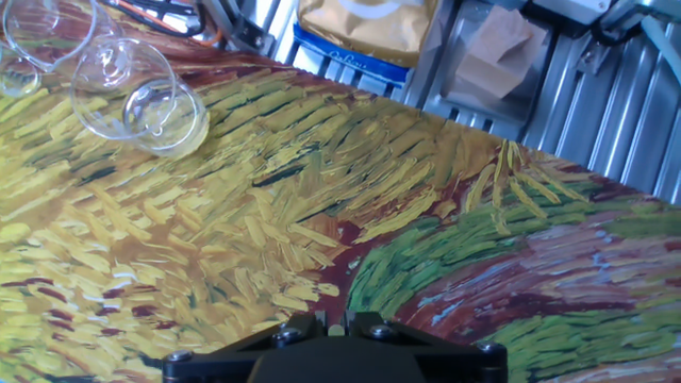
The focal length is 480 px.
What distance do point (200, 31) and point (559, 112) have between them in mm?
407

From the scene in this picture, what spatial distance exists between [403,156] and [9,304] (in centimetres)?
45.5

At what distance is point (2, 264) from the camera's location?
52.0cm

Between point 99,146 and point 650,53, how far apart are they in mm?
631

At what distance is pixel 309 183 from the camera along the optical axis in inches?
20.91

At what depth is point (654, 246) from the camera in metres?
0.53

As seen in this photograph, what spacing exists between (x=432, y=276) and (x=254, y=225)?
0.20 m

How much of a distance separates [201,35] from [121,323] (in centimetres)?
32.8

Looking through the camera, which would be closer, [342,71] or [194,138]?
[194,138]

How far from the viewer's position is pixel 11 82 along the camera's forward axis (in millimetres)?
541

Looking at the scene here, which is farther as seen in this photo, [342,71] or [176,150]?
[342,71]

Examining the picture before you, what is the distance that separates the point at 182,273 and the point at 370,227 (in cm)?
21.0

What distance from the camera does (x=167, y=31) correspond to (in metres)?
0.55

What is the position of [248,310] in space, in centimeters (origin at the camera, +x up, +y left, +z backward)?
(-13.2, 10.2, -51.7)

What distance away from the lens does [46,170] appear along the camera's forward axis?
0.53 m

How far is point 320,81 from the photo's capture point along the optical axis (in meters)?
0.54

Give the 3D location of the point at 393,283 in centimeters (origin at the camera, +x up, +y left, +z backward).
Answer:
(-10.5, -5.3, -52.0)

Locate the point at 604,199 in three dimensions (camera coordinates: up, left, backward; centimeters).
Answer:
(-1.4, -28.7, -53.1)

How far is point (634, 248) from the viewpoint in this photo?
52.5cm

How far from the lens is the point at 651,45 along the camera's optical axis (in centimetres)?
55.2
